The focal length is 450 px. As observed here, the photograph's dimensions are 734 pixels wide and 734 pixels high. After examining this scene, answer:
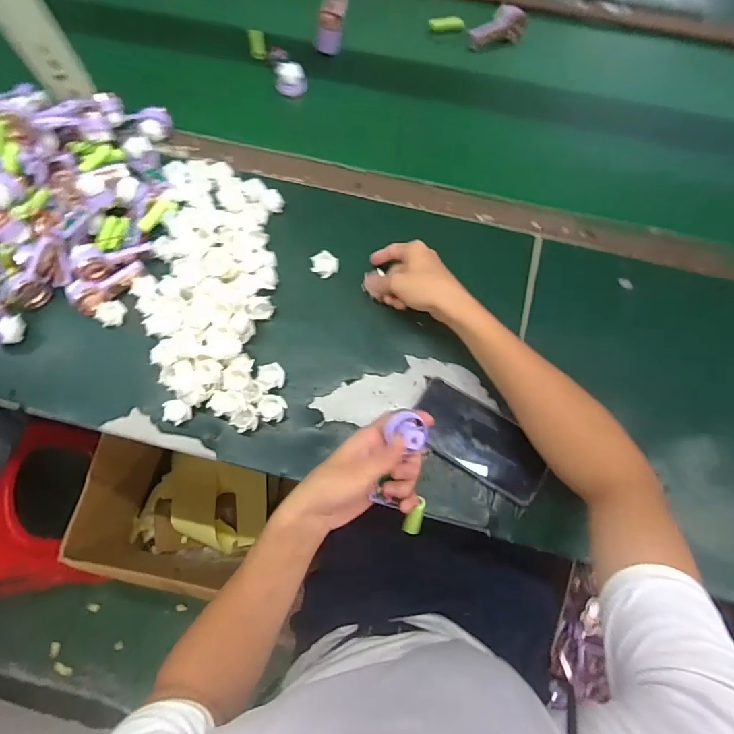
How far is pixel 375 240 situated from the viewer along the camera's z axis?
0.625 meters

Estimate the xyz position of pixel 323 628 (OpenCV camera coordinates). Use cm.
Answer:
(-5.5, 33.6, 57.4)

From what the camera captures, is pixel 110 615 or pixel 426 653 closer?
pixel 426 653

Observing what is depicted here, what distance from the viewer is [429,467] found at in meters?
0.521

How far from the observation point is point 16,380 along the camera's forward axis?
595mm

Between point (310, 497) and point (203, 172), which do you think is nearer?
point (310, 497)

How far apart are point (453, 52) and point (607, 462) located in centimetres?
94.2

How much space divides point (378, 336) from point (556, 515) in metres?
0.310

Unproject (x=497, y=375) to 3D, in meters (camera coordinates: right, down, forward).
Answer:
(0.140, 0.009, 0.477)

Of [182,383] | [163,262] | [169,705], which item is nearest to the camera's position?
[169,705]

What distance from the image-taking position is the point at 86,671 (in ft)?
3.646

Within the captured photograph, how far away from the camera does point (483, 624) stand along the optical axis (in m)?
0.566

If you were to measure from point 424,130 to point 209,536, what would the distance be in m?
1.082

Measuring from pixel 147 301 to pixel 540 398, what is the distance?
490mm

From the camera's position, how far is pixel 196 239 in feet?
1.963

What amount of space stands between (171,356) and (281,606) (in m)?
0.308

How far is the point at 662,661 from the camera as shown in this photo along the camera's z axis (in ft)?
0.908

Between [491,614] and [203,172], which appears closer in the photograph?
[491,614]

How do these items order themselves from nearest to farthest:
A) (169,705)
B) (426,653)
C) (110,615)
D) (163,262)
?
1. (169,705)
2. (426,653)
3. (163,262)
4. (110,615)

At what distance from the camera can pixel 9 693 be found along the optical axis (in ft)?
3.596

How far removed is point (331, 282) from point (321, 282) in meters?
0.013

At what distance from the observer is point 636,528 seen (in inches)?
15.14

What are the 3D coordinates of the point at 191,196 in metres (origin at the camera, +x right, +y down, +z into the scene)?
(-0.239, -0.234, 0.624)
